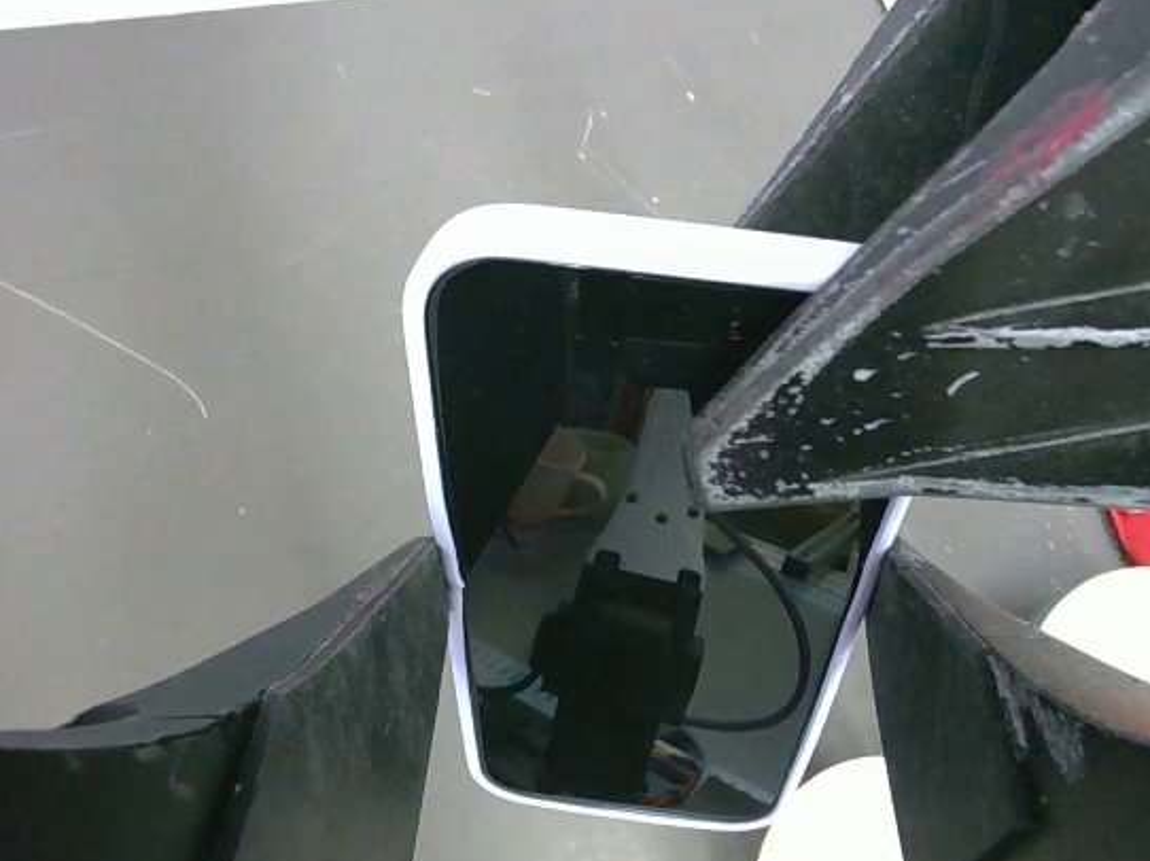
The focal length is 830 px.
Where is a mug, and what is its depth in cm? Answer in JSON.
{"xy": [554, 482], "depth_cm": 13.1}
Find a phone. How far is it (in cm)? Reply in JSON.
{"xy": [650, 647], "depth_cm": 15.5}
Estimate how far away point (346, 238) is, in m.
0.475
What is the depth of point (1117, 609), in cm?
40.5
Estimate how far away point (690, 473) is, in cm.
11.1
